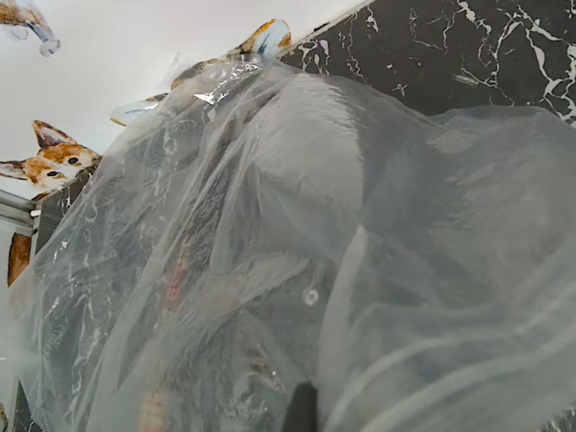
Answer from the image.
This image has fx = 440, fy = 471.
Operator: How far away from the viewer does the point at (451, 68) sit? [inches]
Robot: 16.5 in
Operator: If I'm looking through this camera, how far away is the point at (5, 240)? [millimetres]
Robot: 765 mm
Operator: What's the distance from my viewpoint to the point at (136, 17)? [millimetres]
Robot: 511 mm
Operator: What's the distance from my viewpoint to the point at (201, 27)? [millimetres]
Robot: 535 mm
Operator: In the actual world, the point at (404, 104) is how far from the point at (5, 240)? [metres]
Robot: 0.682 m
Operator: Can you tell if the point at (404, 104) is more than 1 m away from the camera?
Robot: no
